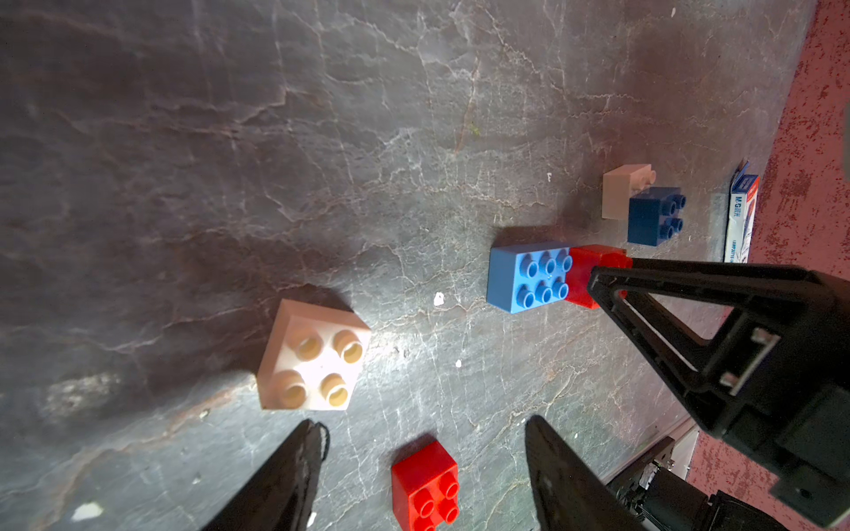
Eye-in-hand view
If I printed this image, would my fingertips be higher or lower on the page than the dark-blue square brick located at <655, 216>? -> Lower
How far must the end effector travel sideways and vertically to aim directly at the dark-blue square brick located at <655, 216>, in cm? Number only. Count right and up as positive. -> (16.0, 2.4)
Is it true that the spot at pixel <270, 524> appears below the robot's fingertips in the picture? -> Yes
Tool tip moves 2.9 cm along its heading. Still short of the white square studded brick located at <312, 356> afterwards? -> No
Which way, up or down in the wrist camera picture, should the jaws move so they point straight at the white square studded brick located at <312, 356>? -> up
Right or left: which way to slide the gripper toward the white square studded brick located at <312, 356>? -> left
